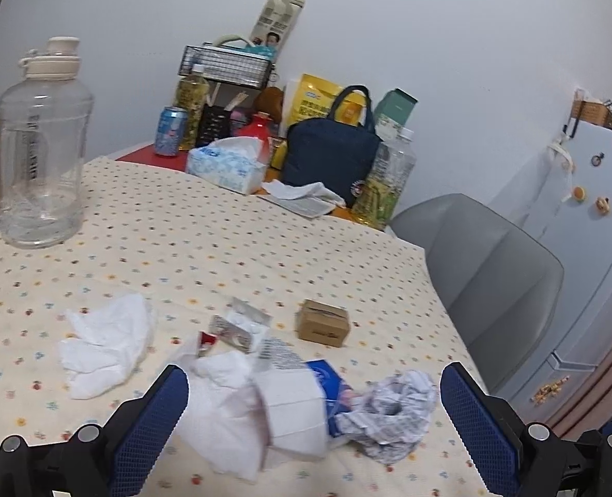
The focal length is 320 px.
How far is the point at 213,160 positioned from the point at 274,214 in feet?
0.52

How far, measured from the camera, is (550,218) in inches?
36.73

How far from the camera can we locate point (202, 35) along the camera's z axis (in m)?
0.83

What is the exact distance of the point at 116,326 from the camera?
0.21 m

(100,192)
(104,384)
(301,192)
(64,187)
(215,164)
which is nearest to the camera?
(104,384)

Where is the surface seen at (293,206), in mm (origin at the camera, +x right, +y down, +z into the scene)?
(-25, -82, 614)

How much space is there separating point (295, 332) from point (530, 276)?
567 mm

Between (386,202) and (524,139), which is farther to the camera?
(524,139)

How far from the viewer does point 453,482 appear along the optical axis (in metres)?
0.19

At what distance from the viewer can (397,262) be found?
0.56 metres

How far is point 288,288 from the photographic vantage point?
36.6 cm

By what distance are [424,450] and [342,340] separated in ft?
0.44

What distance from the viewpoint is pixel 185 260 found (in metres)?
0.34

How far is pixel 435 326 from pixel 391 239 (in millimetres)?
262

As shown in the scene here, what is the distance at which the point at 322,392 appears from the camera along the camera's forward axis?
19.5cm

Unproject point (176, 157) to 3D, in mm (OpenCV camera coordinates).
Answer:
(-299, -216, 677)

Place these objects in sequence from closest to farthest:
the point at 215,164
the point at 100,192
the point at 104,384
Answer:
the point at 104,384 → the point at 100,192 → the point at 215,164

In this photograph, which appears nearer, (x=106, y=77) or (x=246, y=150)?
(x=246, y=150)

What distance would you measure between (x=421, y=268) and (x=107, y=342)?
550 mm

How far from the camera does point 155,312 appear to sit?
0.849 feet

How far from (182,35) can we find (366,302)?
1.01 meters

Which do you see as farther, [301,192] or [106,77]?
[106,77]

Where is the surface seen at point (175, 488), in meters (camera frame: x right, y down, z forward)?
(-0.078, 0.138, 0.135)
